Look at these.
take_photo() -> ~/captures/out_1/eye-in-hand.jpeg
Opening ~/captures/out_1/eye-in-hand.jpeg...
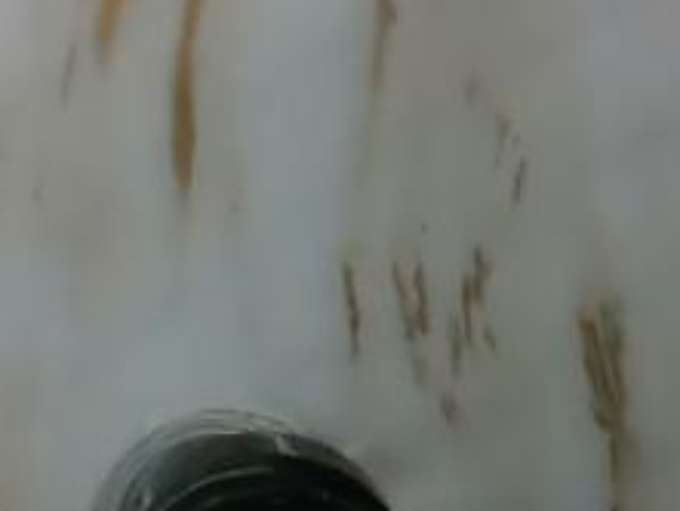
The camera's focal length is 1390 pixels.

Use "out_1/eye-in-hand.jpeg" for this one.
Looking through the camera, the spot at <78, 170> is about 41.8 centimetres away.
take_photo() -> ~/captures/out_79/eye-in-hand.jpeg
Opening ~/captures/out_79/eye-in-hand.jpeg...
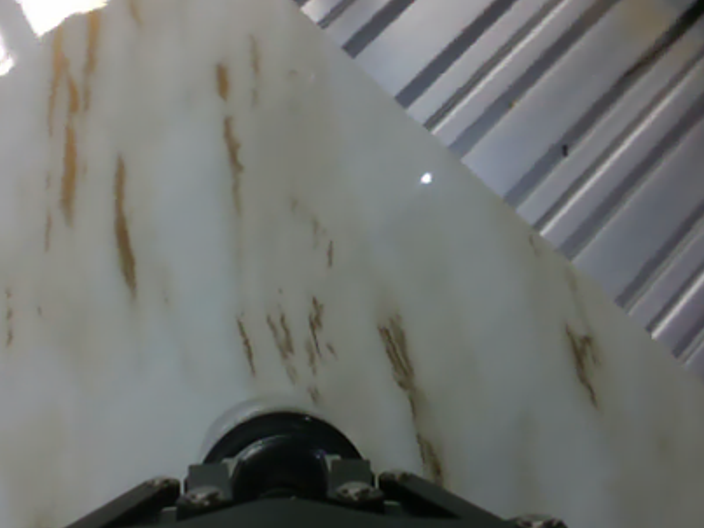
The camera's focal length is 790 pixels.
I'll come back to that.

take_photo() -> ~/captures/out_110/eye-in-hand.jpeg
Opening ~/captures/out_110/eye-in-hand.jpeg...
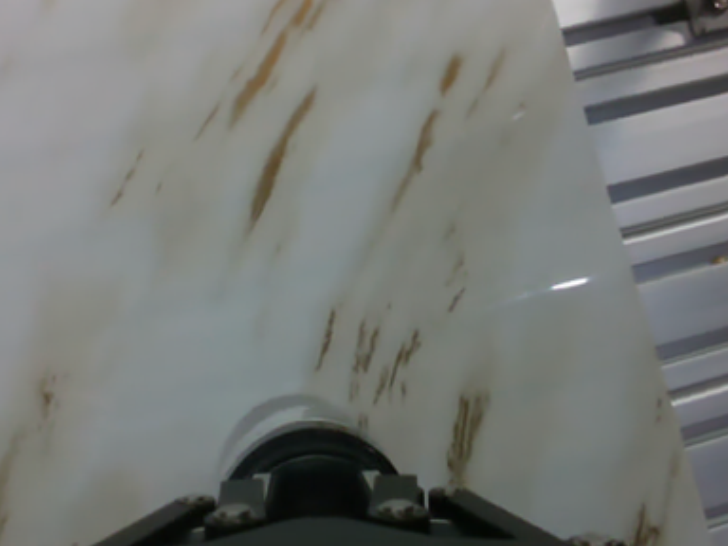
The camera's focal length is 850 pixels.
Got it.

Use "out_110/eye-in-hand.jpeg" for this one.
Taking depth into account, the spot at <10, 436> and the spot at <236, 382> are 9.9 centimetres apart.
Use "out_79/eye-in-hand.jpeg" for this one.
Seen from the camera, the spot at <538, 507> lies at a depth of 40.5 centimetres.
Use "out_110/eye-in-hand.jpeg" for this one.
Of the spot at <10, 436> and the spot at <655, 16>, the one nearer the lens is the spot at <10, 436>.
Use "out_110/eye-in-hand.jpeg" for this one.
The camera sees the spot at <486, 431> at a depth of 39.8 centimetres.
